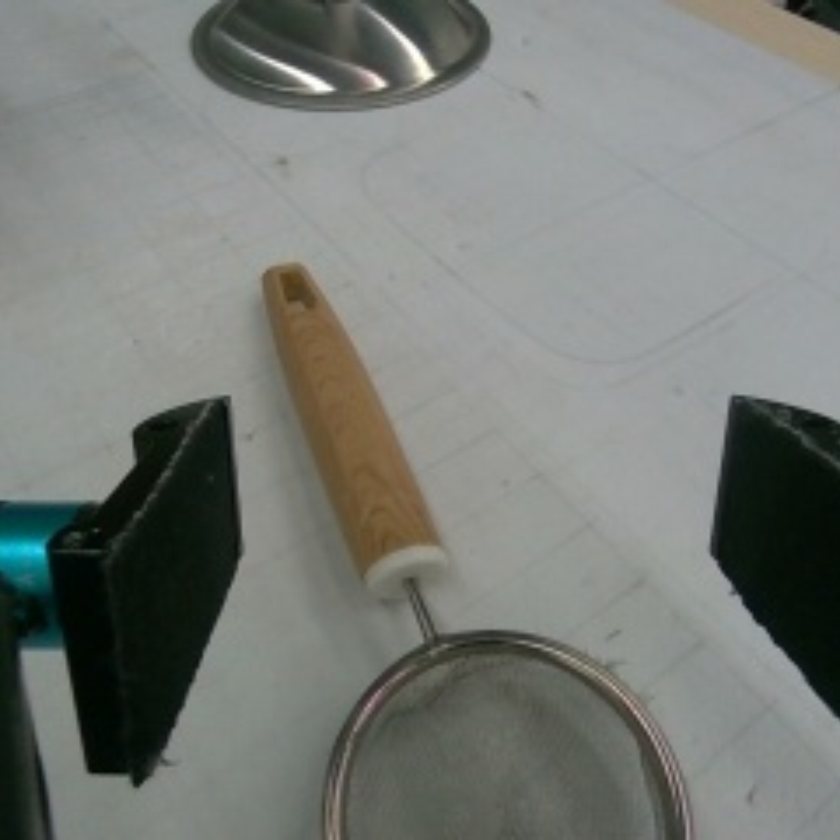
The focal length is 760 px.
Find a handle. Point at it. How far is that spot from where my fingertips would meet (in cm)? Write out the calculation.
Where the fingertips would meet: pixel (458, 463), depth ≈ 11.2 cm
Handle: pixel (365, 470), depth ≈ 18.6 cm
Ahead = object depth - fingertip depth = 18.6 - 11.2 = 7.4 cm
Right of the fingertips ≈ -1.7 cm
Down from the fingertips ≈ 0.6 cm
Total distance = sqrt(ahead^2 + right^2 + down^2) = sqrt(7.4^2 + (-1.7)^2 + 0.6^2) = 7.6 cm
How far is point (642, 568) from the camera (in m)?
0.190
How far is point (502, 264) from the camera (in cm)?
26.8
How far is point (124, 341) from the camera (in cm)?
24.4
